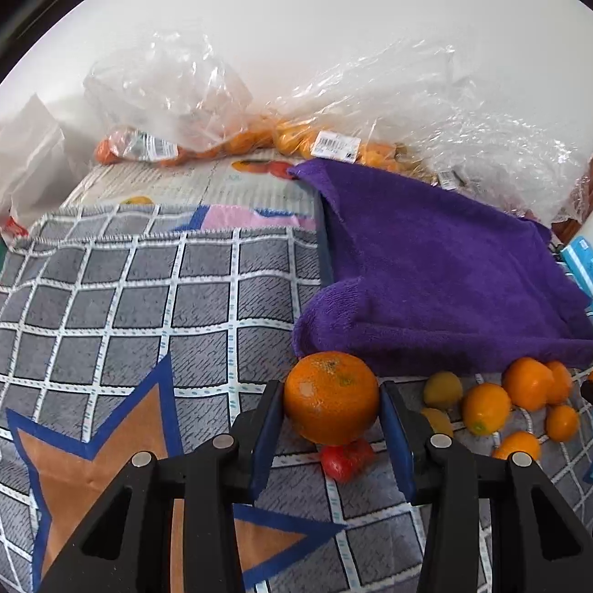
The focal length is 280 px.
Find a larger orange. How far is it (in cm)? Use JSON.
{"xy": [331, 390], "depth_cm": 10.2}
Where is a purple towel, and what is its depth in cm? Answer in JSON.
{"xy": [443, 281], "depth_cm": 23.0}
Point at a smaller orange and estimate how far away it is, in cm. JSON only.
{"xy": [524, 441], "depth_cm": 13.3}
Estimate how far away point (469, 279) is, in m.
0.244
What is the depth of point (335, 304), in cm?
13.9
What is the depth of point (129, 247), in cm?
17.1
